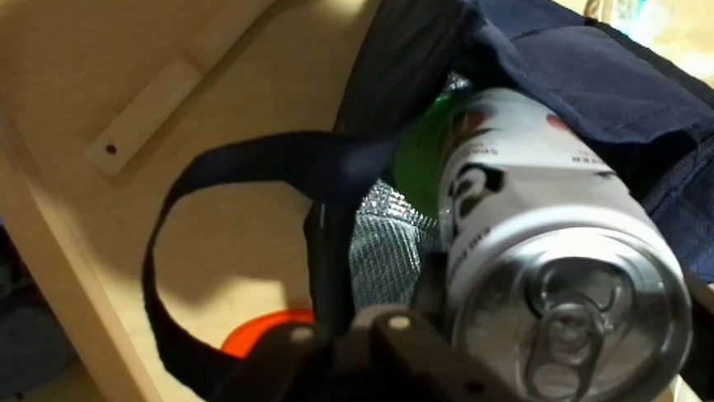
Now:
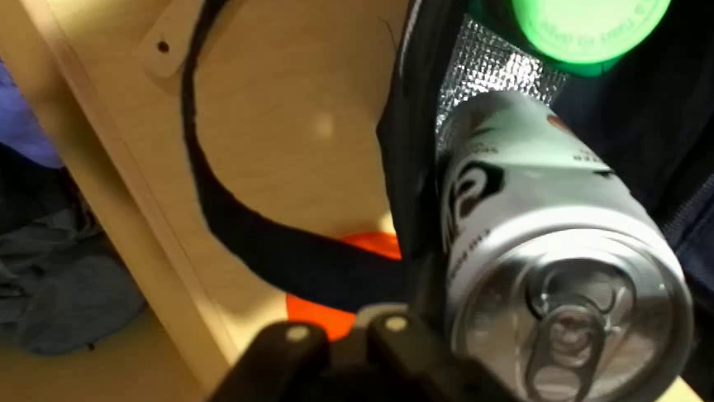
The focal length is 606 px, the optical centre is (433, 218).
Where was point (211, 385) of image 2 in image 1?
out of view
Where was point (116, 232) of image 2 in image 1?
[53, 295]
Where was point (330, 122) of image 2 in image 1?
[261, 215]
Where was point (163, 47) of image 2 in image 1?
[110, 149]
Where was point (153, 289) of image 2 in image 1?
[86, 349]
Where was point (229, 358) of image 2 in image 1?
out of view
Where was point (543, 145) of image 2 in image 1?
moved
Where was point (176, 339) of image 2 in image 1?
[106, 395]
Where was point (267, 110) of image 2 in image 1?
[204, 203]
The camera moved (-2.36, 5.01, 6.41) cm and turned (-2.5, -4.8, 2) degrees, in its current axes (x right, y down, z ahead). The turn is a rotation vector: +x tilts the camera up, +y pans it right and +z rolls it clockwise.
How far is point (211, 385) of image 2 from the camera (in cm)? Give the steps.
Same point in image 1: out of view, so can't triangulate
Estimated depth ≈ 67.2 cm
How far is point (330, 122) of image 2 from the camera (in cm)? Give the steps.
Same point in image 1: (261, 215)
Lens distortion: small
Without the rotation = (261, 215) rotated by (2.5, 4.8, -2) degrees = (314, 194)
Parallax in y = 194 - 122 = 72 px
Pixels from centre = 194 - 218 = -24 px
Depth = (focal length × move down - pixels from centre × move ahead) / parallax = (606 × 5.01 - (-24) × 6.41) / 72 = (3036.06 - (-153.84)) / 72 = 3189.9 / 72 = 44.3 cm
